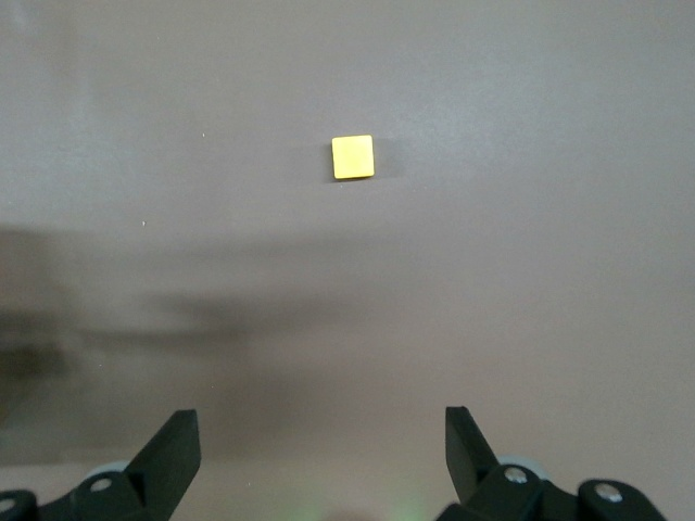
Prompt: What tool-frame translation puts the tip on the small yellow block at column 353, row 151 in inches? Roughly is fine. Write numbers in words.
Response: Right by one inch, up by six inches, forward by fifteen inches.

